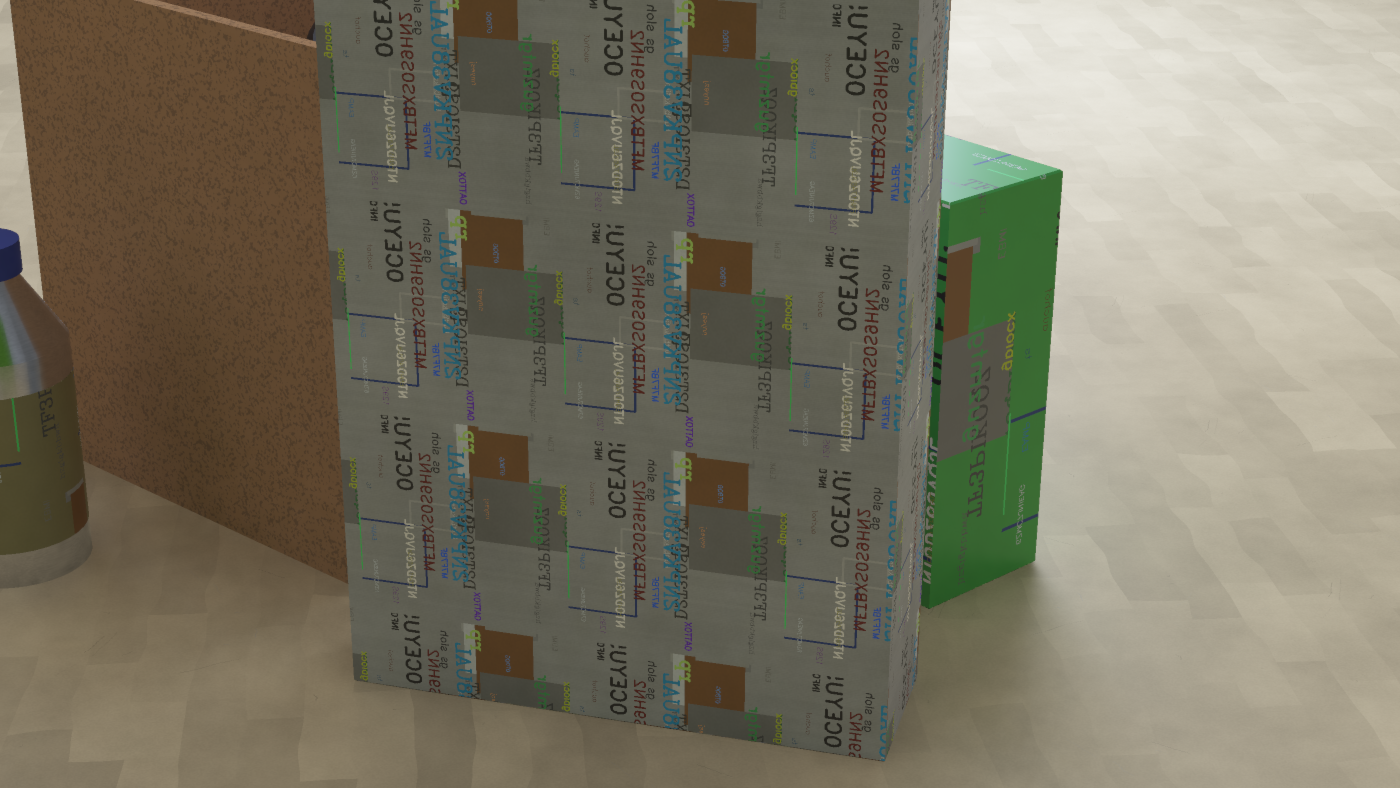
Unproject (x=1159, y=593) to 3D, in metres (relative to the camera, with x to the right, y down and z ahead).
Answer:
(0.184, 0.080, 0.929)

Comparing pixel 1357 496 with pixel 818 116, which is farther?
pixel 1357 496

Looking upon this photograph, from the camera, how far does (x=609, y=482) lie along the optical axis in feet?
2.62

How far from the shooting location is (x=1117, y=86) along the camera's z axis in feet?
5.30

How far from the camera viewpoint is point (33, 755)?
0.81m

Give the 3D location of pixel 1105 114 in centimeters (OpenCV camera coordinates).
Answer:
(27.1, -18.7, 155.1)

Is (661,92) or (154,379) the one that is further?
(154,379)

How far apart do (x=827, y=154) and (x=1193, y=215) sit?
677 mm

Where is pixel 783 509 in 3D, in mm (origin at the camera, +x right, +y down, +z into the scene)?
(28, 39, 784)

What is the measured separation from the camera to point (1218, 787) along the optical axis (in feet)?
2.62

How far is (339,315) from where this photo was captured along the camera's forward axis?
2.632 ft

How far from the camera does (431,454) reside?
814mm

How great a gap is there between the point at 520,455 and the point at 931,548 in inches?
7.32

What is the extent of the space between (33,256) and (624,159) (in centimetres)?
63.2

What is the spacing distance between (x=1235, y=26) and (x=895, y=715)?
1.08 metres

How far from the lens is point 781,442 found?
0.78 metres

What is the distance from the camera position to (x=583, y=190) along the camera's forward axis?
0.76m

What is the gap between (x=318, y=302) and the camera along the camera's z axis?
0.89 meters

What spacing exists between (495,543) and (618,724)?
0.08 meters

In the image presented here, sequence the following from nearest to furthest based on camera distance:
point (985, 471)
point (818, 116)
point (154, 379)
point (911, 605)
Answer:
point (818, 116)
point (911, 605)
point (985, 471)
point (154, 379)

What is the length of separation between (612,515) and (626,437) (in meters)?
0.03

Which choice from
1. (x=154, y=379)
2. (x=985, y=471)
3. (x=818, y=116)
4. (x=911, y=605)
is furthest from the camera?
(x=154, y=379)

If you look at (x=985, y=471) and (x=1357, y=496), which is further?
(x=1357, y=496)
